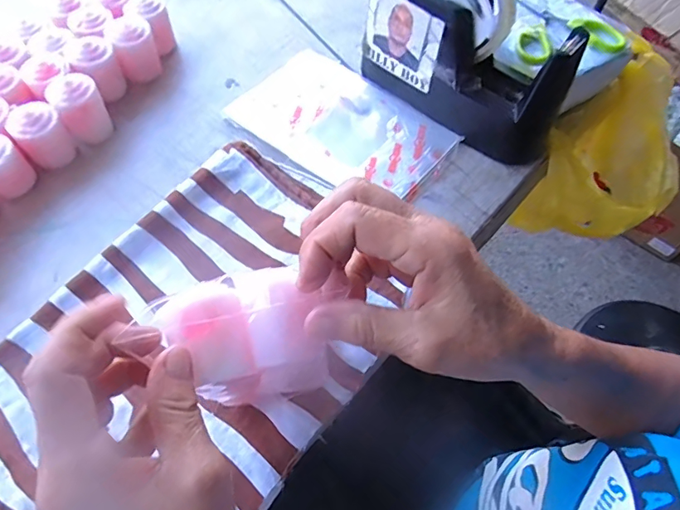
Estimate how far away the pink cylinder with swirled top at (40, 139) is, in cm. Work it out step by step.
Edge pixels: (17, 106), (67, 164)
True size ≈ 6.0 cm
Size in pixels = √((67 - 17)² + (164 - 106)²) = 77 px
Focal length ≈ 470 px
Distance = focal length × true size / size in pixels = 470 × 6.0 / 77 = 36.6 cm
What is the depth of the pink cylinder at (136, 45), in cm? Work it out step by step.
Edge pixels: (120, 17), (152, 80)
True size ≈ 6.2 cm
Size in pixels = √((152 - 120)² + (80 - 17)²) = 71 px
Distance = focal length × true size / size in pixels = 470 × 6.2 / 71 = 41.0 cm
